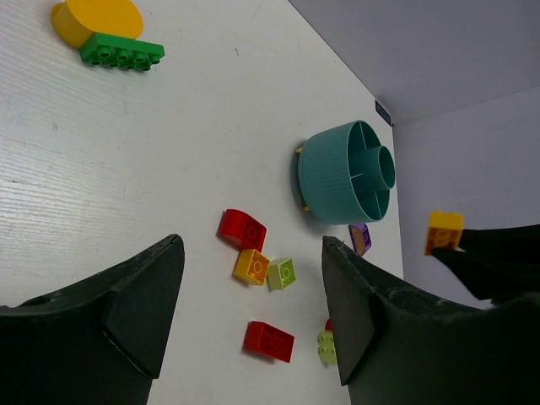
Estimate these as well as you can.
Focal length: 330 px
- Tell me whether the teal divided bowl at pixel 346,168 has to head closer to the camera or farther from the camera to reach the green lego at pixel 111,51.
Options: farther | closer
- closer
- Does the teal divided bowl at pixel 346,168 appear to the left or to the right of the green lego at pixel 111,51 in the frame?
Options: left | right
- right
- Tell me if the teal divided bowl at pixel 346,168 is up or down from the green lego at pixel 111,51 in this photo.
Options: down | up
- down
